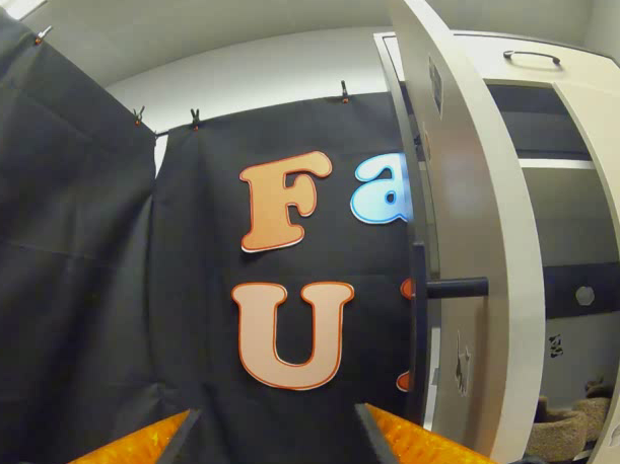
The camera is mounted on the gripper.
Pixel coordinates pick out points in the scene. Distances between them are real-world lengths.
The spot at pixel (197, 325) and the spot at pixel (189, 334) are 3.9 centimetres apart.
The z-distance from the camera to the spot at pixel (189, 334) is 83.1 centimetres.
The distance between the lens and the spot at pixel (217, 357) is 83.2 centimetres.
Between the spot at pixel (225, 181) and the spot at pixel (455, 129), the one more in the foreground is the spot at pixel (455, 129).
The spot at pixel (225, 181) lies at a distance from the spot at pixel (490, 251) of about 88.9 centimetres.
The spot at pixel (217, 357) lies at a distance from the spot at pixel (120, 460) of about 84.5 centimetres.
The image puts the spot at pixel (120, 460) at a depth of 7.1 centimetres.
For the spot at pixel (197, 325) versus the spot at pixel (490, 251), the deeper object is the spot at pixel (197, 325).
